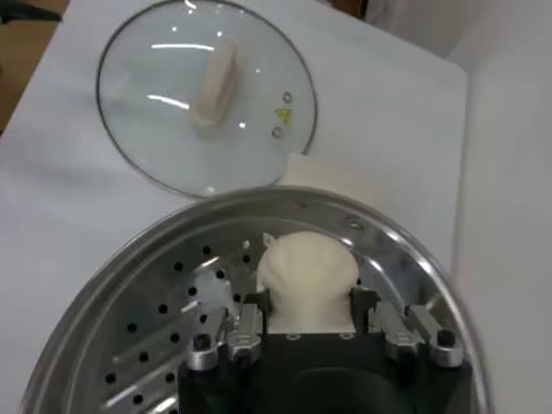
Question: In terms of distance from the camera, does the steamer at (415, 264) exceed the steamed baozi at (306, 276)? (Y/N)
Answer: Y

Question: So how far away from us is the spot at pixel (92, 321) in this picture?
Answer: Somewhere near 26.1 cm.

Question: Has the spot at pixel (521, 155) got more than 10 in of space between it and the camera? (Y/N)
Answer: Y

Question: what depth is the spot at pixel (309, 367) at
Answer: Estimated at 14.0 cm.

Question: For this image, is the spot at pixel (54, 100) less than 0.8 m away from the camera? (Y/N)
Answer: Y

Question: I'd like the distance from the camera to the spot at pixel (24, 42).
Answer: Roughly 128.7 cm.

